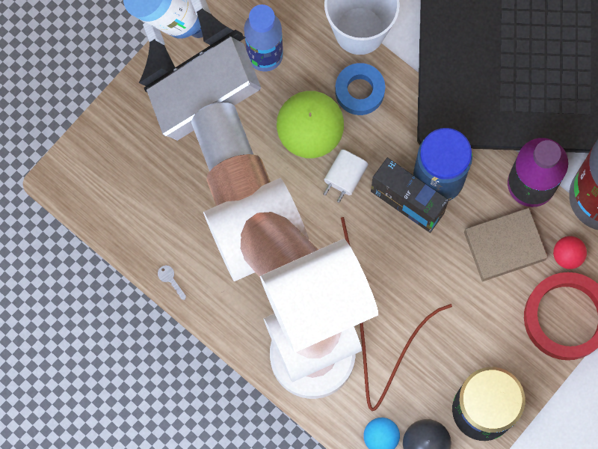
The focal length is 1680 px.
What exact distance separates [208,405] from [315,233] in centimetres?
69.0

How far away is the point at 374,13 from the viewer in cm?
209.9

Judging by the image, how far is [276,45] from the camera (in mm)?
2012

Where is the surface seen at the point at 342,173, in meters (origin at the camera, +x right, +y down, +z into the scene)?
(0.053, -0.061, 2.037)

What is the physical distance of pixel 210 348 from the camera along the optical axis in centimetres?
201.3

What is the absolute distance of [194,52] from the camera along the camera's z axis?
6.873 ft

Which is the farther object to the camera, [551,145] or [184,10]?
[551,145]

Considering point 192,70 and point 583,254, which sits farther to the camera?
point 583,254

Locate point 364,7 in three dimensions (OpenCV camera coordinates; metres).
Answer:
(0.082, -0.271, 2.098)

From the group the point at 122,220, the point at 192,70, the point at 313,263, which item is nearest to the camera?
the point at 313,263

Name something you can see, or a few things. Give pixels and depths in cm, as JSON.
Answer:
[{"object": "can", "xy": [488, 403], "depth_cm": 188.6}, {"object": "box", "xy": [409, 194], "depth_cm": 197.4}]

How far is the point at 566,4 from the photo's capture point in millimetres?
2091

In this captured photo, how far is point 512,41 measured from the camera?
2.081 meters

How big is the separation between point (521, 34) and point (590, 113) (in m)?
0.131

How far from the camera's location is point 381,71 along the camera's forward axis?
208.7 centimetres

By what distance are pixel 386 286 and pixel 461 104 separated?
0.244 metres

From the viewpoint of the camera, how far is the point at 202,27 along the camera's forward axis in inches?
68.39

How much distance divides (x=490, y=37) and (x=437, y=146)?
8.61 inches
